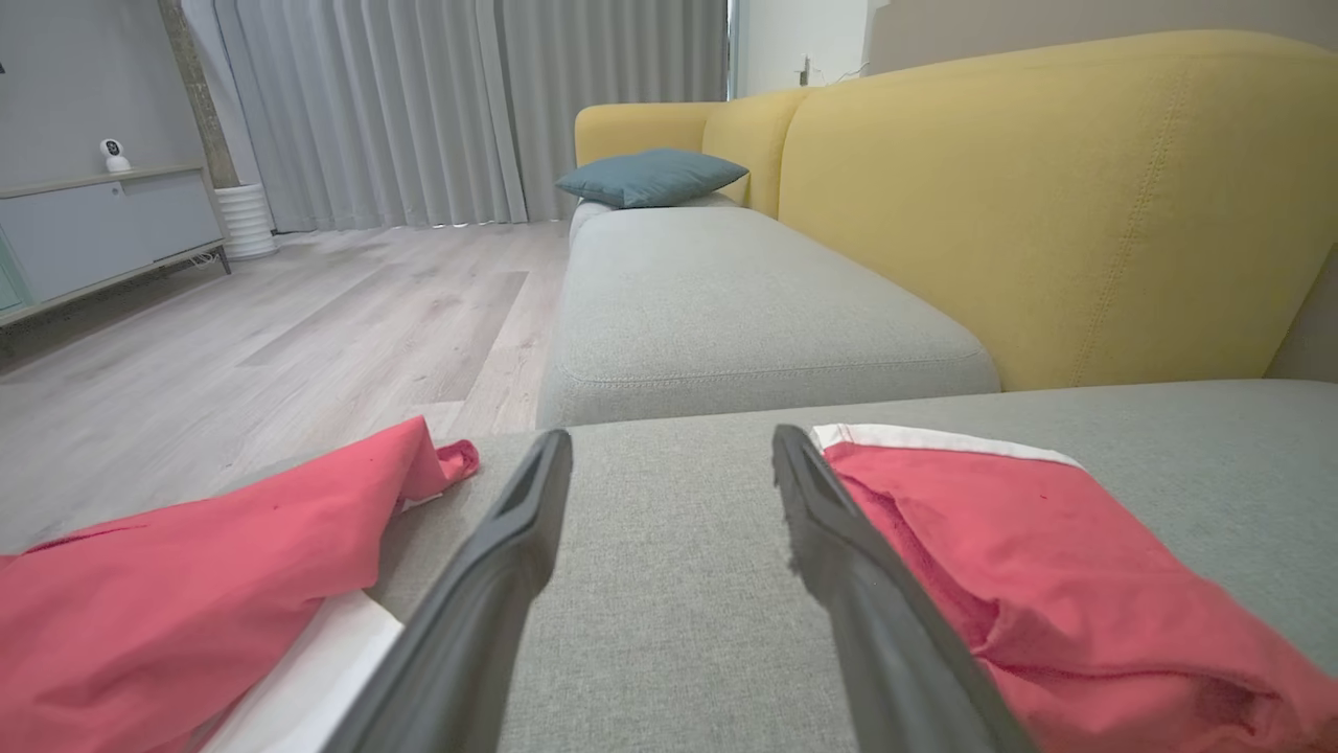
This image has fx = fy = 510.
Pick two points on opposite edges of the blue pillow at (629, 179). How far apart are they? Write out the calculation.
Real size ≈ 64.4 cm
Endpoints: (556, 184), (746, 172)
Apparent size = √((746 − 556)² + (184 − 172)²) = 190 px
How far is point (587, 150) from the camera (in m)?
2.60
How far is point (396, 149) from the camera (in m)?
3.19
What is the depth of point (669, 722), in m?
0.19
